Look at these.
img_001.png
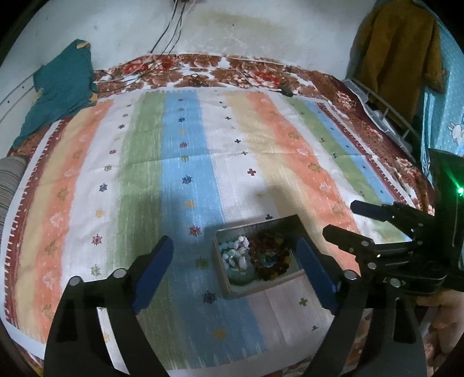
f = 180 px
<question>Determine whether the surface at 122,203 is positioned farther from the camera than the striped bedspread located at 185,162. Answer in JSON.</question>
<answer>{"result": false}</answer>
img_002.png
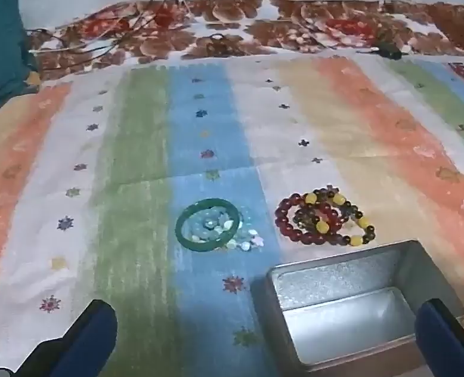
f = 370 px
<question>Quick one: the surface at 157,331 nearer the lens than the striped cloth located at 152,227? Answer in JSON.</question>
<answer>{"result": true}</answer>
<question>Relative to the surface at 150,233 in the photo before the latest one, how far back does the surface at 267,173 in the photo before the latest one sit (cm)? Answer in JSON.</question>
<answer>{"result_cm": 13.1}</answer>
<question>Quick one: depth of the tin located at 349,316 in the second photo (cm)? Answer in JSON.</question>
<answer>{"result_cm": 30.6}</answer>
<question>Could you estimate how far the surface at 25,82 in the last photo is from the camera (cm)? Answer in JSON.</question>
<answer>{"result_cm": 75.0}</answer>
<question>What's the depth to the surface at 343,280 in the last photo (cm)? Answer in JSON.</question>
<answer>{"result_cm": 30.5}</answer>
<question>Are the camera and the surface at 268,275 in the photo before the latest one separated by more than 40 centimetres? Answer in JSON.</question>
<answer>{"result": false}</answer>
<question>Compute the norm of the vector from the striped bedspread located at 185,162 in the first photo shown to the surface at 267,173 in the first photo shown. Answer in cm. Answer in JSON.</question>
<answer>{"result_cm": 18.6}</answer>
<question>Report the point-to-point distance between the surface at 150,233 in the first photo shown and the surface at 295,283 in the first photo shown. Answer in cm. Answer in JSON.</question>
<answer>{"result_cm": 26.0}</answer>
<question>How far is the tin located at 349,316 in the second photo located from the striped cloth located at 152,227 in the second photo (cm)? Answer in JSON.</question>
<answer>{"result_cm": 23.3}</answer>
